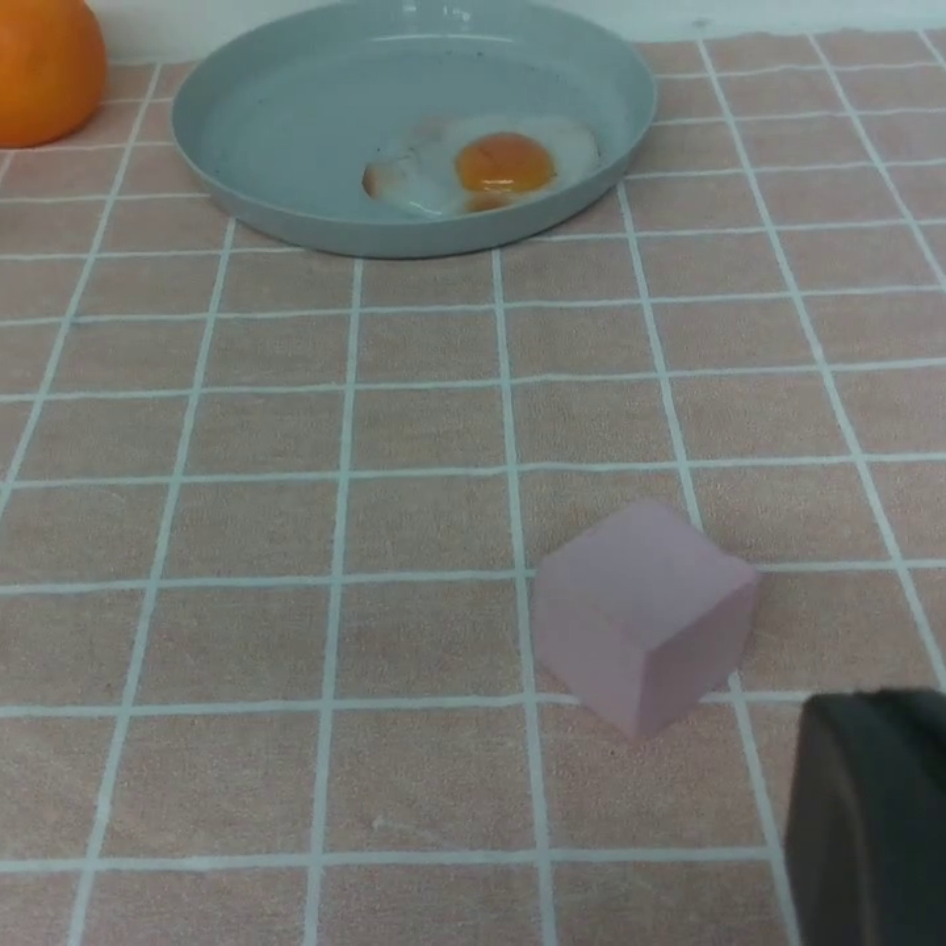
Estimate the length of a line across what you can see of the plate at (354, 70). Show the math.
Actual size ≈ 18.4 cm
Edge pixels: (172, 129), (648, 129)
Size in pixels = 648 − 172 = 476 px
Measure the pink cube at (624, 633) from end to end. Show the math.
Actual size ≈ 4.7 cm
Edge pixels: (578, 697), (698, 531)
Size in pixels = √((698 − 578)² + (697 − 531)²) = 205 px
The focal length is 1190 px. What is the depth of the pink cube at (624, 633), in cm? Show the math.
Depth = focal length × actual size ÷ size in pixels = 1190 × 4.7 ÷ 205 = 27.3 cm
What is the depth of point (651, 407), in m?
0.35
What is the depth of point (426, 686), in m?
0.28
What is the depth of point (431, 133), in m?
0.47
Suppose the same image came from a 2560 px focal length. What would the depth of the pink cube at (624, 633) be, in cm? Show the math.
Depth = focal length × actual size ÷ size in pixels = 2560 × 4.7 ÷ 205 = 58.7 cm
